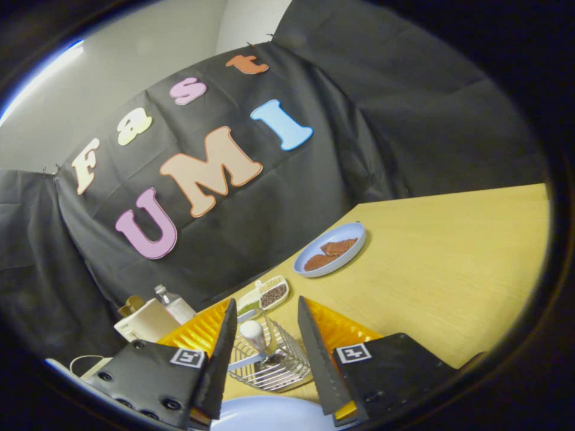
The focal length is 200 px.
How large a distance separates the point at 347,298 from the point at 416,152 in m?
0.76

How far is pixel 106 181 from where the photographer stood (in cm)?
70.4

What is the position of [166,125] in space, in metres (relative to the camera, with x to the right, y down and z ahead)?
(-0.595, -0.538, 0.755)

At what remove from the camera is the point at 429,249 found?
0.26m

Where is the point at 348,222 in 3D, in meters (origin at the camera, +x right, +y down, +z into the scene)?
(0.210, 0.026, 0.653)

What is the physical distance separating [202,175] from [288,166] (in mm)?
374

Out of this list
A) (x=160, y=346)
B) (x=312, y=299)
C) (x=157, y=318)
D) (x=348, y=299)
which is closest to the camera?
(x=160, y=346)

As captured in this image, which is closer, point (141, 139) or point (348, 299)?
point (348, 299)

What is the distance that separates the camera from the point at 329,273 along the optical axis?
394 mm

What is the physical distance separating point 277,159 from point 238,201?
0.868ft

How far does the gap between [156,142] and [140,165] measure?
15.7 cm

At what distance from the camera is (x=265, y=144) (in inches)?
31.68

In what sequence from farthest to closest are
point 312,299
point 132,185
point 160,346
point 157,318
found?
point 132,185
point 157,318
point 312,299
point 160,346

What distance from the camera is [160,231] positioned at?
29.97 inches

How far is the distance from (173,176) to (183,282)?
1.861 feet

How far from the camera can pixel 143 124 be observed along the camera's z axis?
74.2cm

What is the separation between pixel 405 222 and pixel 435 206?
0.302ft

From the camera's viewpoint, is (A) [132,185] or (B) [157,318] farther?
(A) [132,185]

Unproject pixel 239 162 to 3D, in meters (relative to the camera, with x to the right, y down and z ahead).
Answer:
(-0.199, -0.262, 0.795)

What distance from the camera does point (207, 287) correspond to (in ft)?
2.59

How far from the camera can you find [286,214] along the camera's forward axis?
80.8cm

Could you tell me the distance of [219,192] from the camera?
78.8 centimetres
